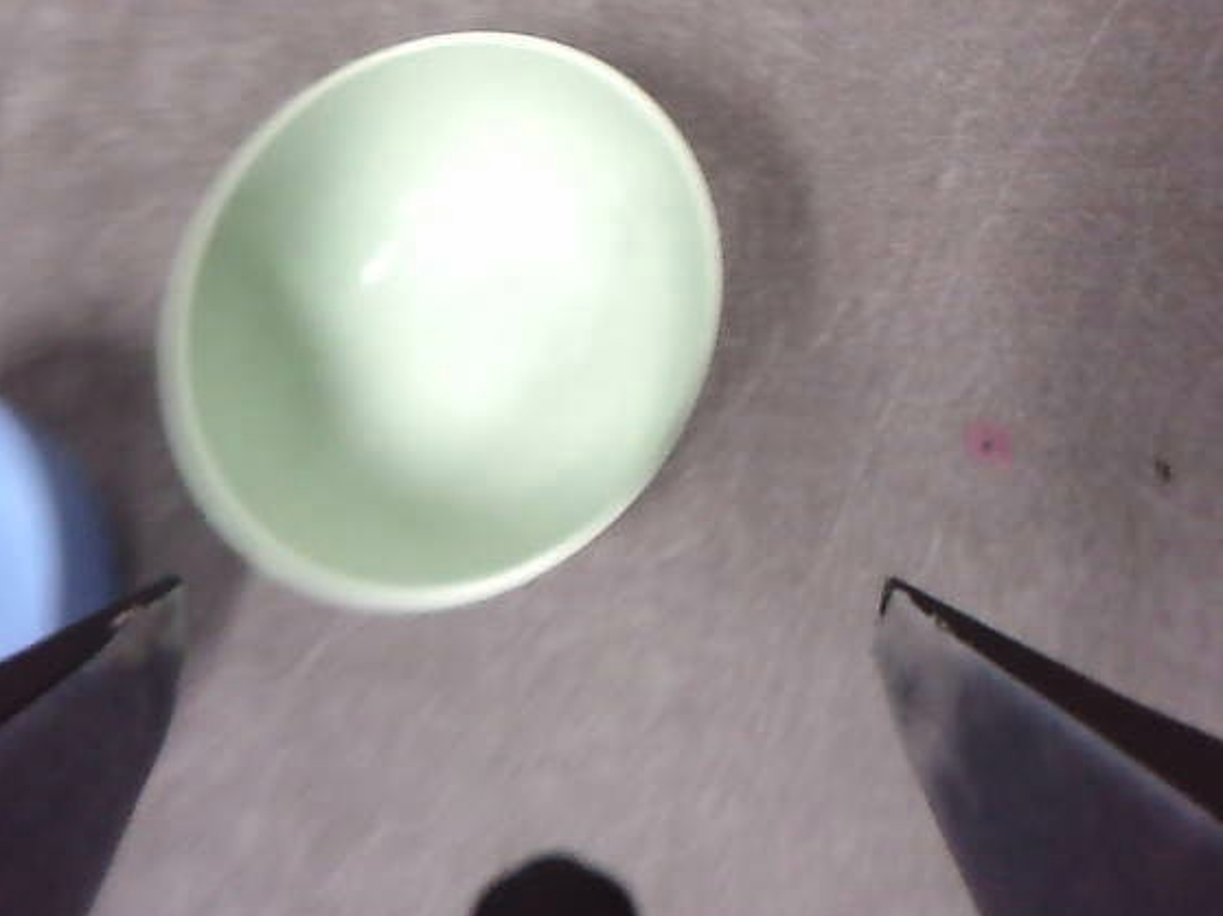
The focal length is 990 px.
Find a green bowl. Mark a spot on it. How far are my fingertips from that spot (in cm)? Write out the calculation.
Where the fingertips would meet: pixel (538, 603), depth ≈ 13.4 cm
Green bowl: pixel (441, 312), depth ≈ 28.7 cm
Ahead = object depth − fingertip depth = 28.7 − 13.4 = 15.3 cm
Right of the fingertips ≈ -2.8 cm
Down from the fingertips ≈ -5.5 cm
Distance = √(ahead² + right² + down²) = √(15.3² + (-2.8)² + (-5.5)²) = 16.5 cm
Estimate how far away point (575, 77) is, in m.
0.234
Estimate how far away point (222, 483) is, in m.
0.232
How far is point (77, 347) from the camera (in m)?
0.325
